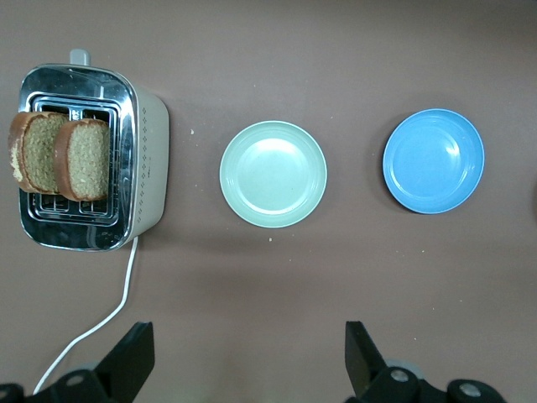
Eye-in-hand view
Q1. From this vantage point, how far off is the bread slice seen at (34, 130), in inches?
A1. Somewhere near 15.6 in.

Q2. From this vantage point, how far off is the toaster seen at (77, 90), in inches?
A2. Somewhere near 16.6 in.

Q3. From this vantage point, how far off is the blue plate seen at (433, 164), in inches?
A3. Somewhere near 24.8 in.

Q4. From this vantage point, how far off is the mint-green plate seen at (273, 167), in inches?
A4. Somewhere near 24.5 in.

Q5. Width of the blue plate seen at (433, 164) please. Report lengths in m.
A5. That'd be about 0.191 m.

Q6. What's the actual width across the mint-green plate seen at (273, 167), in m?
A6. About 0.200 m across.

